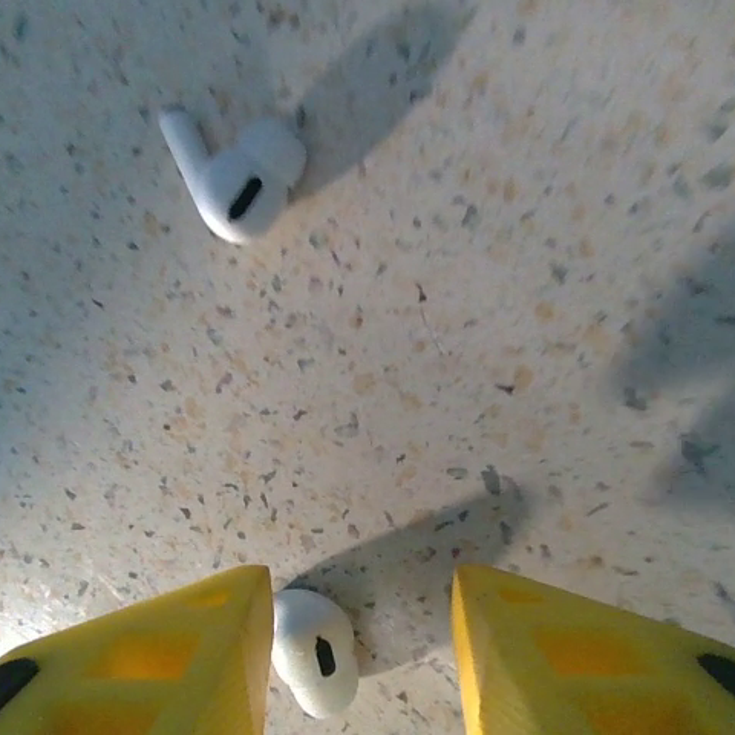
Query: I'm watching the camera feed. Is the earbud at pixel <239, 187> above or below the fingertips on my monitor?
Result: above
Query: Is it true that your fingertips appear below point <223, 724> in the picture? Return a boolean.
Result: false
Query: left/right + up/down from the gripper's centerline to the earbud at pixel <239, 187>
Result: left: 2.0 centimeters; up: 5.6 centimeters
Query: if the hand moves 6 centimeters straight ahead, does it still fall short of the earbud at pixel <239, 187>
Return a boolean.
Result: false
